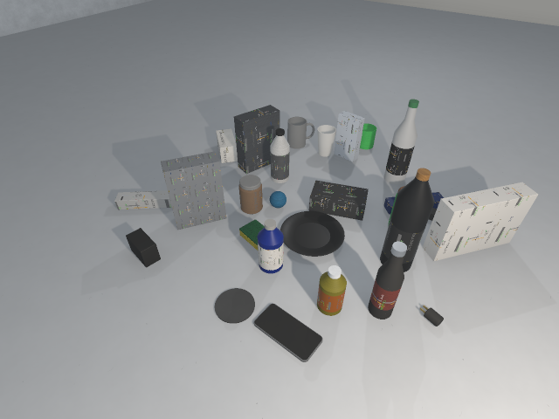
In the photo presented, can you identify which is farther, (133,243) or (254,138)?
(254,138)

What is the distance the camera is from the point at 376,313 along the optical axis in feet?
2.92

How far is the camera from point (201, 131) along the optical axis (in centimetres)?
160.6

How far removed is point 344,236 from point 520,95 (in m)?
1.49

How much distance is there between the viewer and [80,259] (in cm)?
104.3

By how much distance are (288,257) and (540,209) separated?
0.87 meters

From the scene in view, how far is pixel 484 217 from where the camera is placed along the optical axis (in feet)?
3.18

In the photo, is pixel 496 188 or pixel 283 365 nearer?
pixel 283 365

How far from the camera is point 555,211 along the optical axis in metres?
1.20

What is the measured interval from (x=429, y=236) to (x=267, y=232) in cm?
47.1

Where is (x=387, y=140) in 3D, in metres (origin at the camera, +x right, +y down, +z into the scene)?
(0.459, -0.292, 1.546)

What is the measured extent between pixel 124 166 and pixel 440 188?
3.879 feet

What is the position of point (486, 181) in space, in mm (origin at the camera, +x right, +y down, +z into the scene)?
(761, -104, 1332)

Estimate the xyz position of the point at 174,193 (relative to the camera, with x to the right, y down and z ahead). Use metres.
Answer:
(-0.303, -0.047, 1.045)

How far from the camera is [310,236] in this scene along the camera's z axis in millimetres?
1111

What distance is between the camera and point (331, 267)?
84.6 centimetres

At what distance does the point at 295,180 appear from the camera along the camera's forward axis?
52.51 inches

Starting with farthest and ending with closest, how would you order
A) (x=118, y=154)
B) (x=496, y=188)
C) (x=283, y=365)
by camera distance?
(x=118, y=154) > (x=496, y=188) > (x=283, y=365)

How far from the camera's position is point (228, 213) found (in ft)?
3.92

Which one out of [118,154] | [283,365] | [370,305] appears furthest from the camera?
[118,154]

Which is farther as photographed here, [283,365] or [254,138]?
[254,138]

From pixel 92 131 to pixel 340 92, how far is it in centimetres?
122.6

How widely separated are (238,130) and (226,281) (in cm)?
55.1
